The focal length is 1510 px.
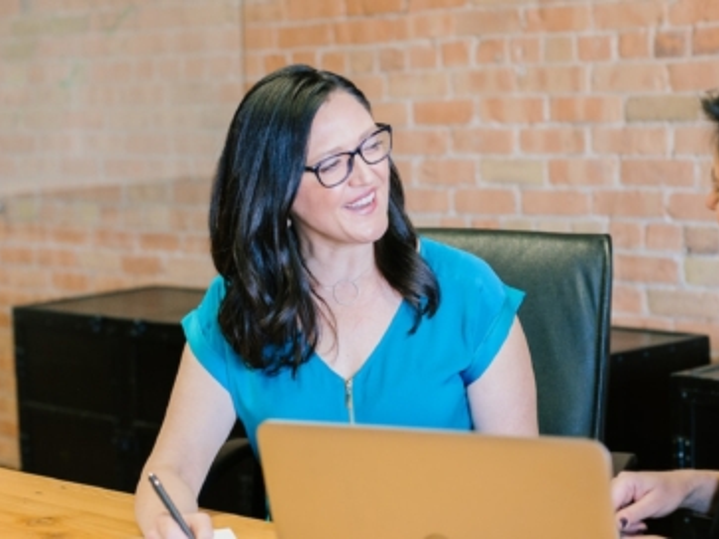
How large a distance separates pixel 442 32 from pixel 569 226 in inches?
21.7

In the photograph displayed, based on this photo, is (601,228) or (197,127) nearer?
(601,228)

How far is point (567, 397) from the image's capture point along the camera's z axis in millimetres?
2222

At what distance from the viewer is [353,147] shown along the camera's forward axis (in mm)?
2038

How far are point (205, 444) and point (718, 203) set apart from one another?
969mm

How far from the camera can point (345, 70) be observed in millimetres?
3696

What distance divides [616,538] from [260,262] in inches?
38.1

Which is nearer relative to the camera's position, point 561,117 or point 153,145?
point 561,117

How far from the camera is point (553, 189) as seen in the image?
11.1ft

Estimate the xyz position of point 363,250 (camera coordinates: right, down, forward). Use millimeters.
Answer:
(6, -27, 2163)

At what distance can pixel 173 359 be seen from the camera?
3.46 meters

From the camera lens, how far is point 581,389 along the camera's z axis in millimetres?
2218

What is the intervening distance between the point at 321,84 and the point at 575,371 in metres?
0.57

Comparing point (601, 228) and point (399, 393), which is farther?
point (601, 228)

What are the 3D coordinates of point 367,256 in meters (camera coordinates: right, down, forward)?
(0.01, -0.02, 2.17)

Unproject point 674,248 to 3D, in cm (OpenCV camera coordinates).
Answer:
(67, -4, 320)

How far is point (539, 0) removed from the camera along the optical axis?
10.9 ft

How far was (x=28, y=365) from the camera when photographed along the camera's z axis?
385 centimetres

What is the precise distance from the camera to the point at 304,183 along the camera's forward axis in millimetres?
2048

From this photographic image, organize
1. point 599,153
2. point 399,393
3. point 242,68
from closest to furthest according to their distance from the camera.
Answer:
point 399,393 → point 599,153 → point 242,68

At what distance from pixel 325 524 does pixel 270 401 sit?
75 cm

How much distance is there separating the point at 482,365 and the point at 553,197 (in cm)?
133

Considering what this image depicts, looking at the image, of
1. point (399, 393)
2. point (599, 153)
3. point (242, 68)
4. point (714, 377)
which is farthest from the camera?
point (242, 68)
